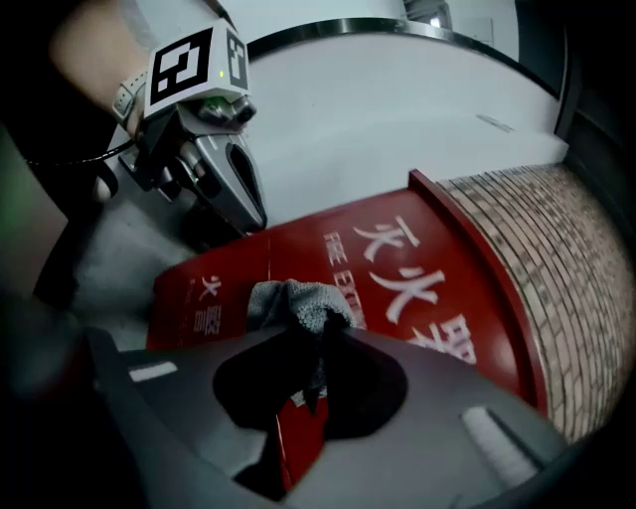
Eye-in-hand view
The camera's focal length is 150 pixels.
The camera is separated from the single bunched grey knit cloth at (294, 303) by 10.4 cm.
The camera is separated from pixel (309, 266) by 16.7 cm.
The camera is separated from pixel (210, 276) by 20.7 cm.
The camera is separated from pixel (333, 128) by 36.7 cm.
